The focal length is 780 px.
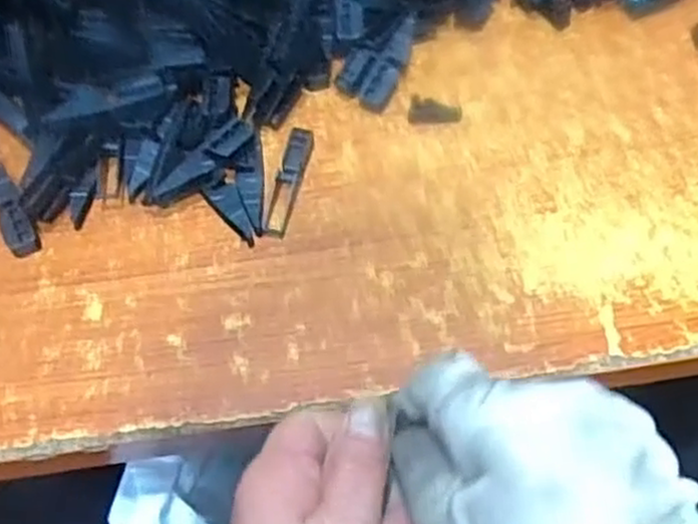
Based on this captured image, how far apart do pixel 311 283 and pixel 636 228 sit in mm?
176

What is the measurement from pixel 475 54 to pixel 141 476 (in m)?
0.322

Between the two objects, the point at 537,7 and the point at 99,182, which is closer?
the point at 99,182

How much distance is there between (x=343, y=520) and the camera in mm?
262

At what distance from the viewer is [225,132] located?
16.95 inches

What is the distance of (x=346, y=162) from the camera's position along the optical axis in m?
0.446

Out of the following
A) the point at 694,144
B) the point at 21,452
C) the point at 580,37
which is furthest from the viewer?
the point at 580,37

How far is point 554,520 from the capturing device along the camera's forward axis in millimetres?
243

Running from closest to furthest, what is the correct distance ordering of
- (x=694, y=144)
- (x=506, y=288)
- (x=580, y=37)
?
(x=506, y=288) < (x=694, y=144) < (x=580, y=37)

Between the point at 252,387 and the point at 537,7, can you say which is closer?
the point at 252,387

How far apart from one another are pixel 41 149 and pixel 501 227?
0.257 m

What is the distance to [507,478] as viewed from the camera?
24.7 centimetres

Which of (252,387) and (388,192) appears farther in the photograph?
(388,192)

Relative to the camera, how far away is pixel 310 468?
0.292 meters

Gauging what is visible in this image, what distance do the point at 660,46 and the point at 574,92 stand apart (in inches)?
2.71

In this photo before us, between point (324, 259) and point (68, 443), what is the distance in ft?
0.508

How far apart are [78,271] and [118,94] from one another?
4.14 inches

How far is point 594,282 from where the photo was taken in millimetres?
404

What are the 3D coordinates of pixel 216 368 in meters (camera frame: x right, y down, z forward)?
(-0.065, 0.052, 0.379)

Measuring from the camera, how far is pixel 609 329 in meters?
0.391

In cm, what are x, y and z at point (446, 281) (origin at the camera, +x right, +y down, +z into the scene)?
(5.0, 1.0, 40.4)

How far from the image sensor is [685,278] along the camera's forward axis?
405mm

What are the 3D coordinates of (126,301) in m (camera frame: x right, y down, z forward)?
(-0.115, 0.021, 0.400)
